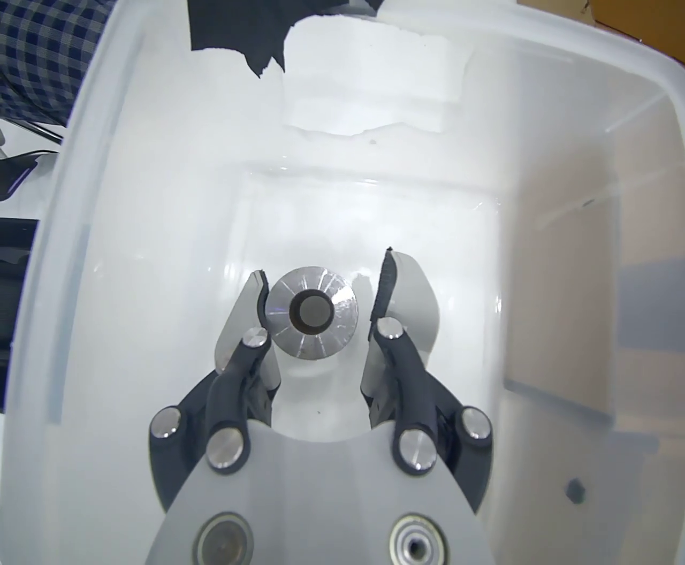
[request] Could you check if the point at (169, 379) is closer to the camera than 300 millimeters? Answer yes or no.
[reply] Yes
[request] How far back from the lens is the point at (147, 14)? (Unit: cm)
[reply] I'd estimate 7.3 centimeters.
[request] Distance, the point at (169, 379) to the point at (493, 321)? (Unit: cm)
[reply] Approximately 19.6 centimeters.
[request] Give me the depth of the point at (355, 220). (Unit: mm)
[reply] Maybe 162 millimeters.
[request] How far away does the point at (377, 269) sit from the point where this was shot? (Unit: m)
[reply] Around 0.158 meters.
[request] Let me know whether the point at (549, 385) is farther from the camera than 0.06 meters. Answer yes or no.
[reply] Yes
